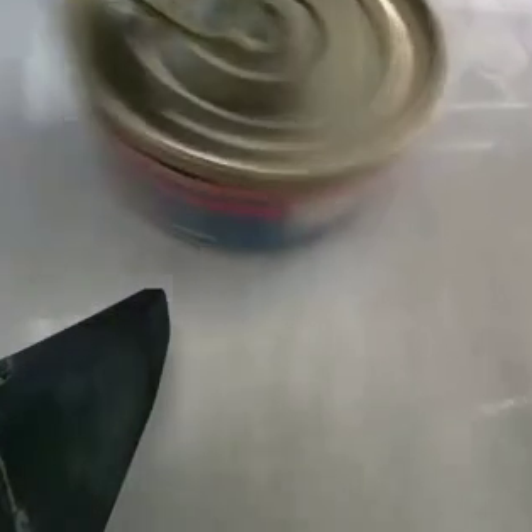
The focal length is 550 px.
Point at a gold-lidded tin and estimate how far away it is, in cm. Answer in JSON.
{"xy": [258, 31], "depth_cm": 12.0}
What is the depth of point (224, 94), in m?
0.113
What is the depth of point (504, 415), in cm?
14.1
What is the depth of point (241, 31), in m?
0.119
